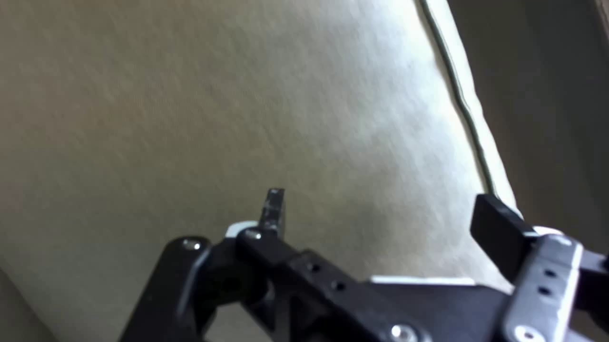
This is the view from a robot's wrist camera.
The depth of the spot at (78, 88) is 0.22 m.
The real-world distance between the spot at (65, 85) and the spot at (454, 129) is approximately 0.26 m.
Measured from the camera, the spot at (178, 124) is 0.22 m away.
Comparing how far the spot at (553, 129) and the spot at (65, 85) are from the camera, the farther is the spot at (553, 129).
